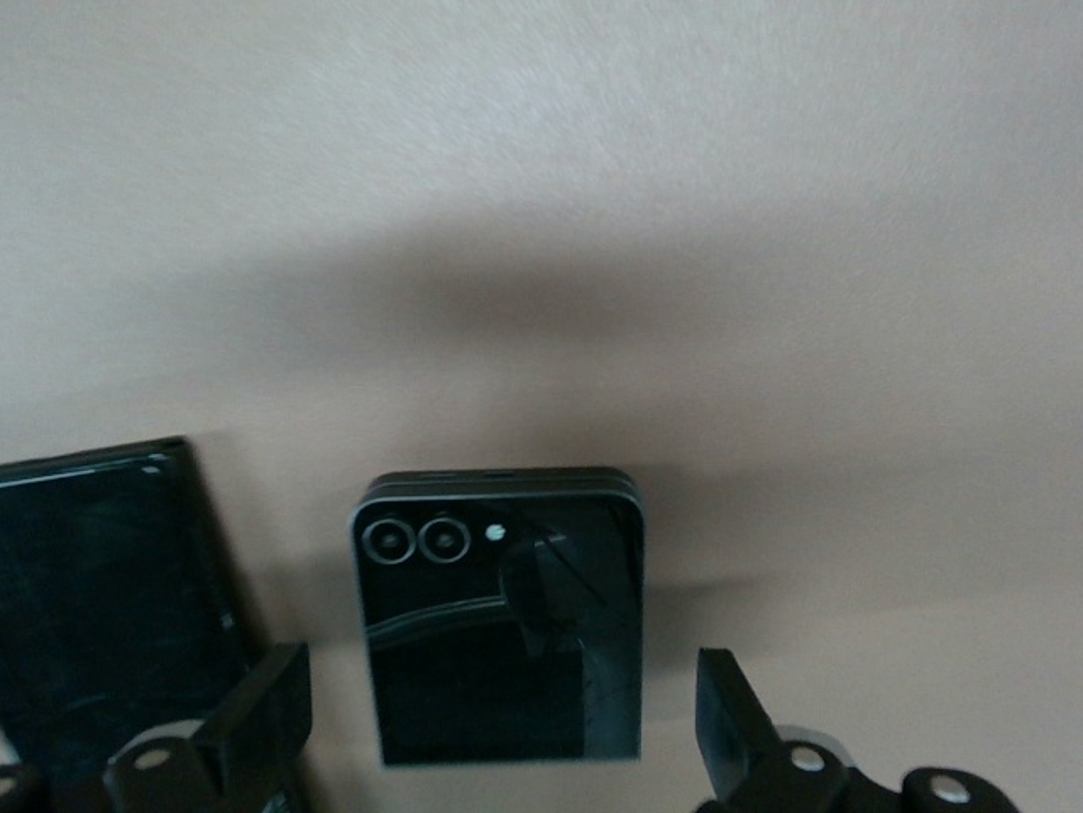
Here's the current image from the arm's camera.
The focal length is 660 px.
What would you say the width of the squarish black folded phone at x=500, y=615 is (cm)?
7.0 cm
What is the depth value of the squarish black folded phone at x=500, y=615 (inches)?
6.4 in
